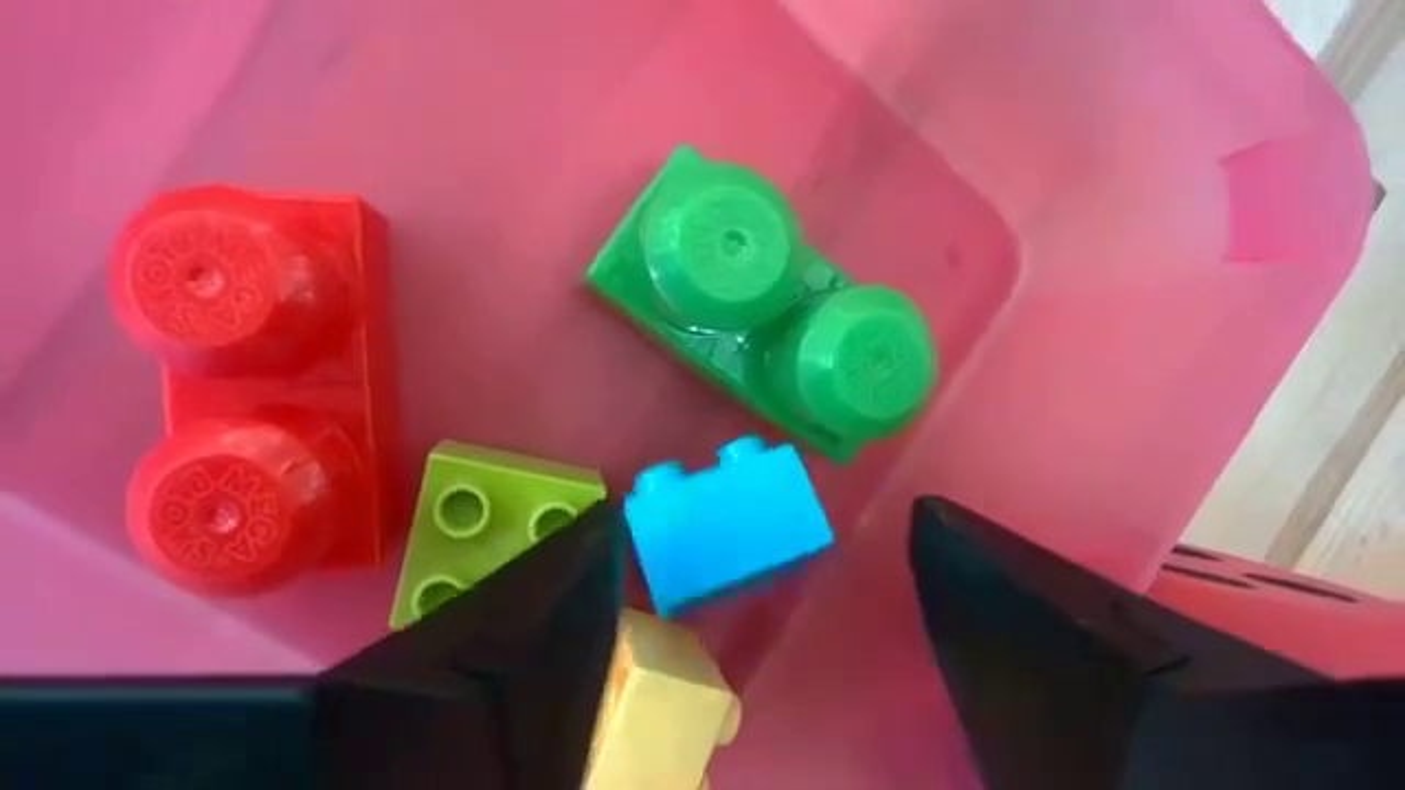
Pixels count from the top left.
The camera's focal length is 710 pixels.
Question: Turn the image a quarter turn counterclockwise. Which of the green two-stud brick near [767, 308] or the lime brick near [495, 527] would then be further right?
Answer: The lime brick

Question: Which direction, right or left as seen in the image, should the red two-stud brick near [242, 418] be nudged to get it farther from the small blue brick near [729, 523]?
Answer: Left

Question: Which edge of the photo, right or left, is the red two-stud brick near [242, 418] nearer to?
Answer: Left

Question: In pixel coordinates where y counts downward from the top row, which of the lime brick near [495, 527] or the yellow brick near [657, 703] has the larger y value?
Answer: The yellow brick

